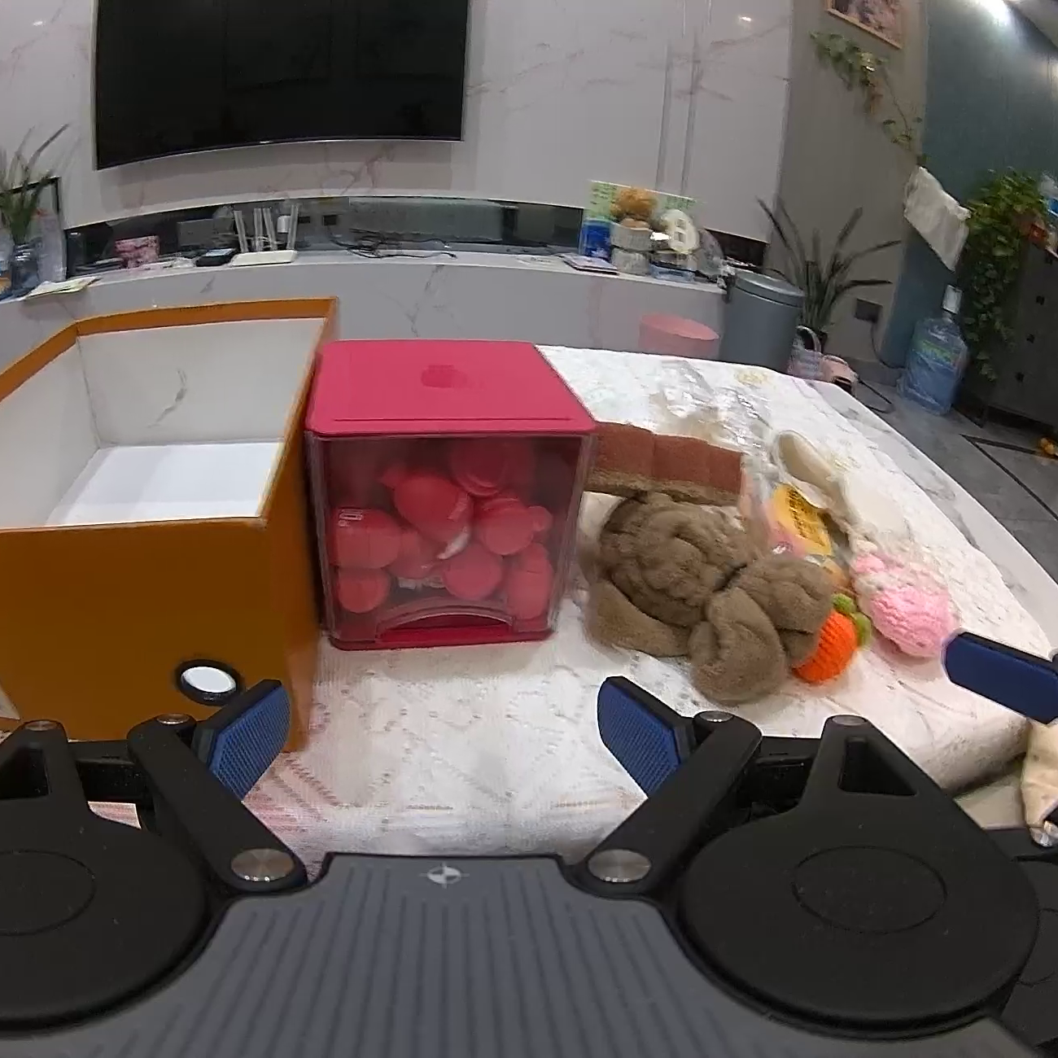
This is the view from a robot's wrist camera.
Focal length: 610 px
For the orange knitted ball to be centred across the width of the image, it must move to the left.
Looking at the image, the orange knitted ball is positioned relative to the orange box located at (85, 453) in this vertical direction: down.
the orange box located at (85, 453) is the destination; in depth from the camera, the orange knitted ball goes farther
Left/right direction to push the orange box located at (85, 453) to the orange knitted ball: right.
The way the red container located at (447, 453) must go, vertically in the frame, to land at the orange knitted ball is down.
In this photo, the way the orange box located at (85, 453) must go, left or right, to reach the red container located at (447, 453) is right.
